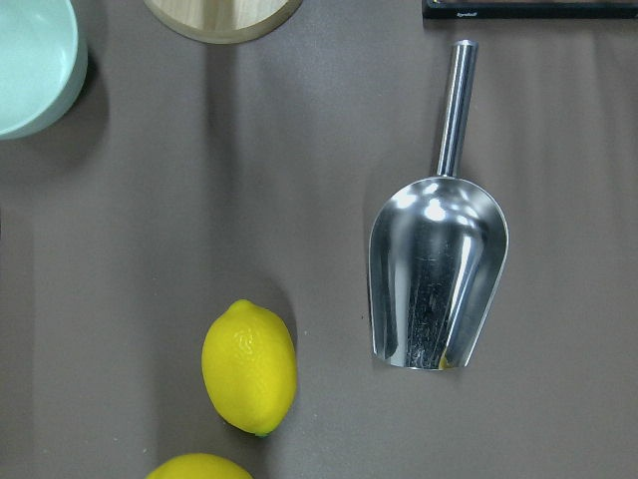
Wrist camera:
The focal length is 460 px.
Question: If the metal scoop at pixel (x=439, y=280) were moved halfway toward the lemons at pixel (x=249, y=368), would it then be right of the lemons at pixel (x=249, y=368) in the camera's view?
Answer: yes

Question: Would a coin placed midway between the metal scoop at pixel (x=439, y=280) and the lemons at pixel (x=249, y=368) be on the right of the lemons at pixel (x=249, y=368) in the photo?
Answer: yes

